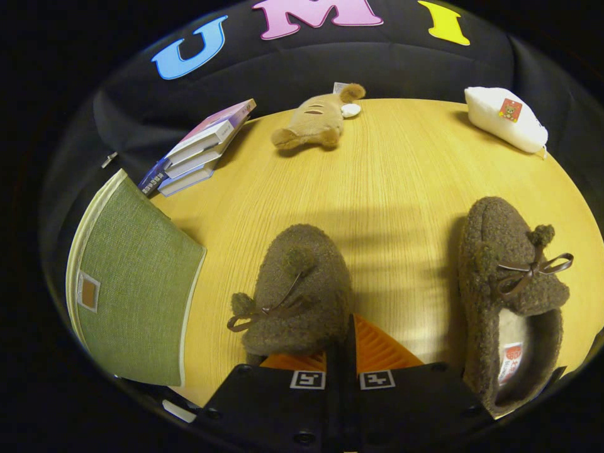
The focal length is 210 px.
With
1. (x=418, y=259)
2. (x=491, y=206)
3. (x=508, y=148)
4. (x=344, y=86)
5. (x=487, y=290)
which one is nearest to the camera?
(x=487, y=290)

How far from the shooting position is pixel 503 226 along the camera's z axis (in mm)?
104

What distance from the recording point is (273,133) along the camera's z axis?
326mm

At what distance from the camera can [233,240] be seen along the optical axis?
0.277 meters

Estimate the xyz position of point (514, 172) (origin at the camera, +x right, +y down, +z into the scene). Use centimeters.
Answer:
(31.8, -10.7, 17.7)

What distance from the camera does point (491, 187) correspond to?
0.183 m

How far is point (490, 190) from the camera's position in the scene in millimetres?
181

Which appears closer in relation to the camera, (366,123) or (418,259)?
(418,259)

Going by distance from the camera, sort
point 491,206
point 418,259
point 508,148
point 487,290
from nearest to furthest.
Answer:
point 487,290 → point 491,206 → point 418,259 → point 508,148

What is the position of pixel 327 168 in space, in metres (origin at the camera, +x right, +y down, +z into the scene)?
(0.036, -0.101, 0.303)

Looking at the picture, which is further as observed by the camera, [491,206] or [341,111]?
[341,111]

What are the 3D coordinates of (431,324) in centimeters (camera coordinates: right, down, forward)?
(10.4, 9.5, 12.8)

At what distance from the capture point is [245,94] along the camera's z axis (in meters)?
0.545

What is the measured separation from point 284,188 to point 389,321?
0.800 ft

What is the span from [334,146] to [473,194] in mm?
243

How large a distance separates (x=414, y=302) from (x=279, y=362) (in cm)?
12.8

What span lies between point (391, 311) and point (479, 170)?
0.259 m

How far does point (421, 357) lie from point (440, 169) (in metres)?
0.268

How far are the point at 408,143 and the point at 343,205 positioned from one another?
0.605 ft

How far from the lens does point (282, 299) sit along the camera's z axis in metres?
0.123

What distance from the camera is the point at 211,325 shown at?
0.206 m

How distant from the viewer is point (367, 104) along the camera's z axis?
1.433ft
